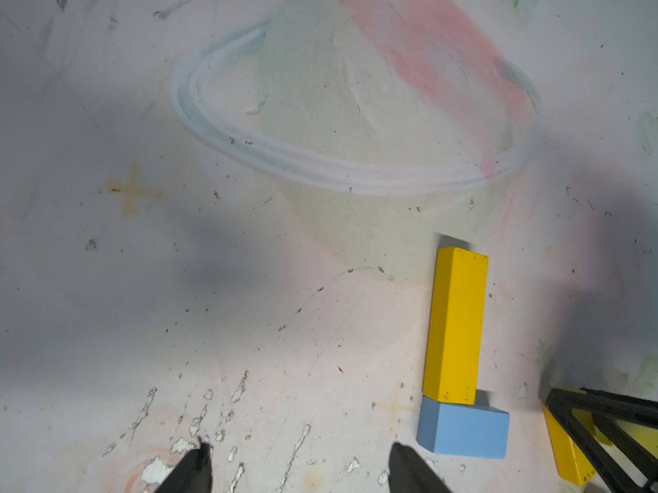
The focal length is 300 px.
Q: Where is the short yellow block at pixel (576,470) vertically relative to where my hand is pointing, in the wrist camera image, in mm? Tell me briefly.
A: Go 120 millimetres down.
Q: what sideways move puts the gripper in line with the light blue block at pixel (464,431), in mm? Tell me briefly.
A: Something like 100 millimetres right.
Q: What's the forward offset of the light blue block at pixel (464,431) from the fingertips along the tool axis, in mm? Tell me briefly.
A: Approximately 64 millimetres.
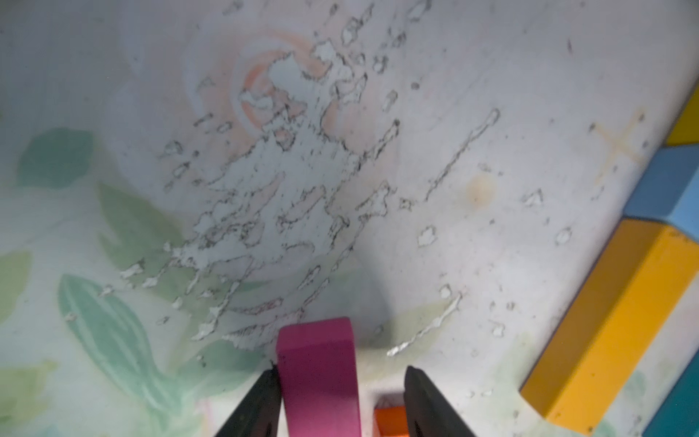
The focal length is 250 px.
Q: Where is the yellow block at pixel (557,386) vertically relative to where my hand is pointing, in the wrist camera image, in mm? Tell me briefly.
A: Go 17 millimetres down.
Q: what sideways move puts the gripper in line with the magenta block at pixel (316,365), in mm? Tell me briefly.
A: Something like 9 millimetres left.
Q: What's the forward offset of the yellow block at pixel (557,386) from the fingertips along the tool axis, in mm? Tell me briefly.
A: Approximately 5 millimetres.
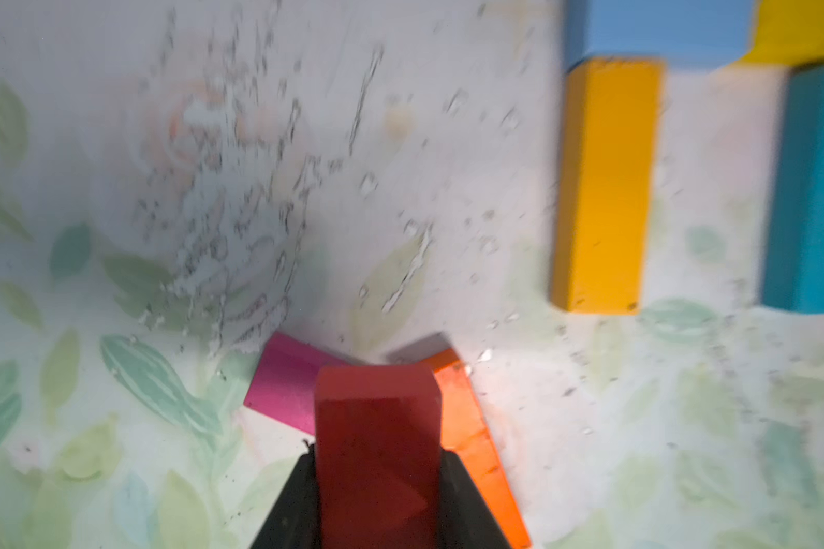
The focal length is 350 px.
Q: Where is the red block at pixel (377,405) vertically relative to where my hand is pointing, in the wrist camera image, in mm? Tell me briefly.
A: Go 29 millimetres up.
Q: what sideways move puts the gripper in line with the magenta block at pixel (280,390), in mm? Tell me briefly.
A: Something like 42 millimetres left.
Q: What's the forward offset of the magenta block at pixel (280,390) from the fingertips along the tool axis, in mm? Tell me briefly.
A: Approximately 49 millimetres.
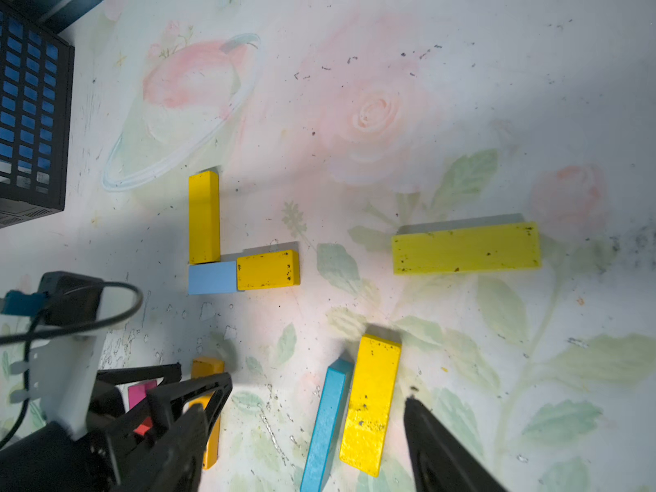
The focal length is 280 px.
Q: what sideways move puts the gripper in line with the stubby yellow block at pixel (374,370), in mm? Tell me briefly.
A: Something like 58 millimetres right.
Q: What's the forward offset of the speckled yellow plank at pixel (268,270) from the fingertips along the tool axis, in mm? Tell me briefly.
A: Approximately 156 millimetres.
